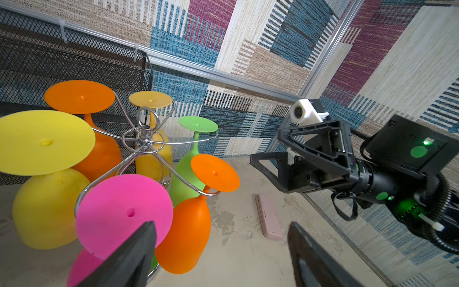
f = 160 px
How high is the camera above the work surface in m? 0.47 meters
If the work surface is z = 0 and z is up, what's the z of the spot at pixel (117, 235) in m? 0.32 meters
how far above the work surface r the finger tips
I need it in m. 0.38 meters
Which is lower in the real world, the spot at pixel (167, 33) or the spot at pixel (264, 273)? the spot at pixel (264, 273)
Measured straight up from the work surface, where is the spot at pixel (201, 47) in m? 0.42 meters
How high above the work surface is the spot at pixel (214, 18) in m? 0.50 meters
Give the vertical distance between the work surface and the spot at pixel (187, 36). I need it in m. 0.43 meters
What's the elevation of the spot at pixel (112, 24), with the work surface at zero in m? 0.40 meters
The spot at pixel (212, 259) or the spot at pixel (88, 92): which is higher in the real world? the spot at pixel (88, 92)
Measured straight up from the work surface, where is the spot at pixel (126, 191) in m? 0.33 meters
